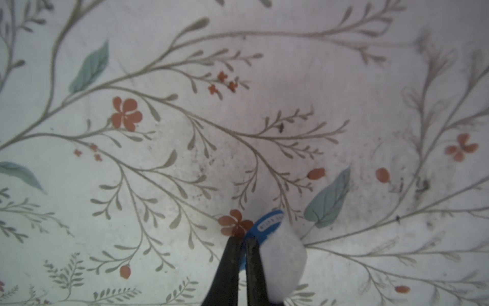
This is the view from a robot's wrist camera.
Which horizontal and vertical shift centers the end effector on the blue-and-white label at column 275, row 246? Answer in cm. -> Right 1.6 centimetres; up 0.7 centimetres
